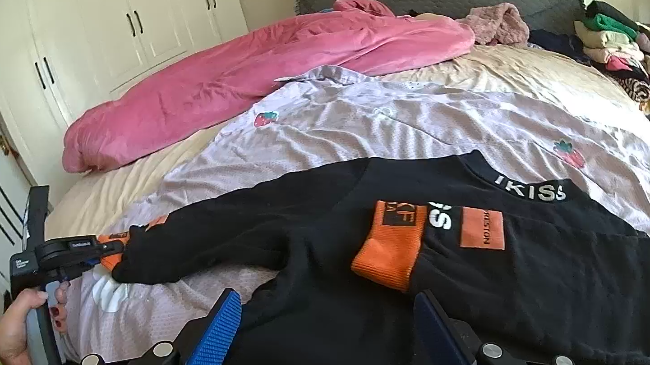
Input: width check, the ribbed orange cuff at x=386, y=259 vs 10 centimetres: is it wider
Output: No.
